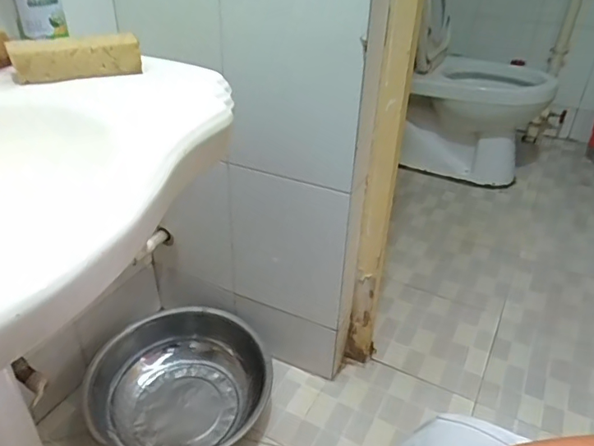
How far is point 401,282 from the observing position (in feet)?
4.59

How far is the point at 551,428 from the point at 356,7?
0.92 meters

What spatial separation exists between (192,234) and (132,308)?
0.32 metres

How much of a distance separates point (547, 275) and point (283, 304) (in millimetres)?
842

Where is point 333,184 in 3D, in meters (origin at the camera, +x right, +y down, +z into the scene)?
(0.074, -0.080, 1.027)

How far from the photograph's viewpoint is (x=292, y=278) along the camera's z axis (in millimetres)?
1034

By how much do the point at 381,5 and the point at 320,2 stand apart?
0.334 ft

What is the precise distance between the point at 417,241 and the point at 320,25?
99.0cm

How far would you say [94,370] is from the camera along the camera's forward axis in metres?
0.99

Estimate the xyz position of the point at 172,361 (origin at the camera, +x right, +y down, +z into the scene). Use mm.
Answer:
(-286, 317, 1133)

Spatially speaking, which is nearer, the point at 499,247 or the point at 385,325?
the point at 385,325

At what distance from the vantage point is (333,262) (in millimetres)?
973

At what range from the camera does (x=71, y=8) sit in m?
0.92

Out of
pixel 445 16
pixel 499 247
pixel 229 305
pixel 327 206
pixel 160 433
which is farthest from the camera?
pixel 445 16

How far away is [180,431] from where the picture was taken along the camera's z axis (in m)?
1.02

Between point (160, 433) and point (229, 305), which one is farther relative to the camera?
point (229, 305)

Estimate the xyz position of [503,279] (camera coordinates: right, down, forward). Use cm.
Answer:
(59.3, 16.3, 145.6)

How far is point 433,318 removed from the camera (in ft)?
4.32

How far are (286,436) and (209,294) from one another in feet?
1.20

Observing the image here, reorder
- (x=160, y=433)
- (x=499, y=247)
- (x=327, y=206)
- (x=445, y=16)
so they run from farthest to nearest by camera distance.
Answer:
(x=445, y=16) → (x=499, y=247) → (x=160, y=433) → (x=327, y=206)

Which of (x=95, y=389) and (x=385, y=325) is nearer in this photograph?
(x=95, y=389)

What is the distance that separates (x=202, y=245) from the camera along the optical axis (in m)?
1.08

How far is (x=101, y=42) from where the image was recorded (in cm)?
61.0
